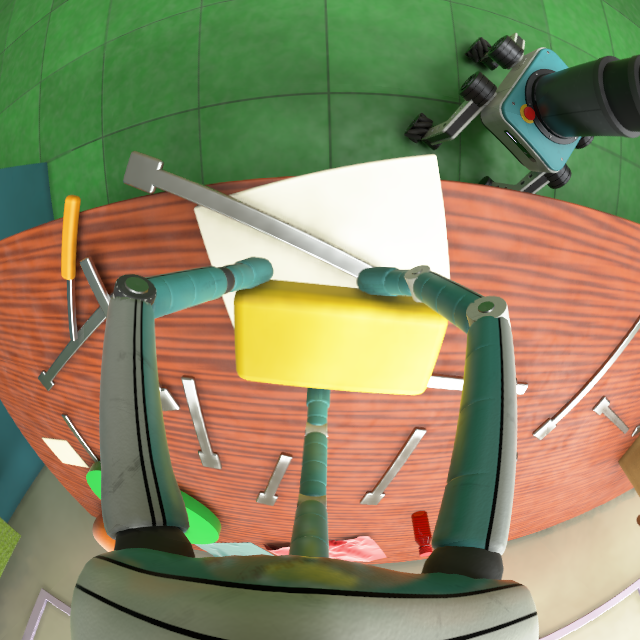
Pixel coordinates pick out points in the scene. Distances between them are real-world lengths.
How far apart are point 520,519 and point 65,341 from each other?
1.04 metres

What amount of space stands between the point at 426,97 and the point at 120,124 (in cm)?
112.8

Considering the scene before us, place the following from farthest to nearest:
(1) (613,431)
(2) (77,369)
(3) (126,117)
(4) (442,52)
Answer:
(3) (126,117)
(4) (442,52)
(1) (613,431)
(2) (77,369)

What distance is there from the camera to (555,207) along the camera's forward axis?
22.8 cm

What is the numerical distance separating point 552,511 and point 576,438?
388 mm

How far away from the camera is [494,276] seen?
267 mm

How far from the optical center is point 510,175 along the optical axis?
0.86m

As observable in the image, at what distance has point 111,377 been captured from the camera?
0.06 meters

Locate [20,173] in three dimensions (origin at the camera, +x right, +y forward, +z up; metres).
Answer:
(-1.265, 0.704, 0.619)

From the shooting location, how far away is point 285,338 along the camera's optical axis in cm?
16.0

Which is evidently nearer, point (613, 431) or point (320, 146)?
point (613, 431)

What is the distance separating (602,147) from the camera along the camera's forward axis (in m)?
0.73

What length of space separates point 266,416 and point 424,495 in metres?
0.33

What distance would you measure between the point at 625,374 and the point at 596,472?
1.230 feet

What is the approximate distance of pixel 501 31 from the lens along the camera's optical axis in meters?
0.59

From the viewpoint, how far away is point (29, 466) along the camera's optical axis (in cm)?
75.0

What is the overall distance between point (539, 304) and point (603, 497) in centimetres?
99.0

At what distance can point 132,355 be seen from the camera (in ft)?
0.20

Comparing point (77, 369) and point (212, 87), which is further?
point (212, 87)

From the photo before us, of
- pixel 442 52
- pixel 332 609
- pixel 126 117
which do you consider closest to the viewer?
pixel 332 609

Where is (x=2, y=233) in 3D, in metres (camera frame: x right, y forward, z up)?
(-1.265, 0.679, 0.345)

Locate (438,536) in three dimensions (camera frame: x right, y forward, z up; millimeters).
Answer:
(21, 42, -39)

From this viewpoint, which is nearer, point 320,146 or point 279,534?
point 279,534
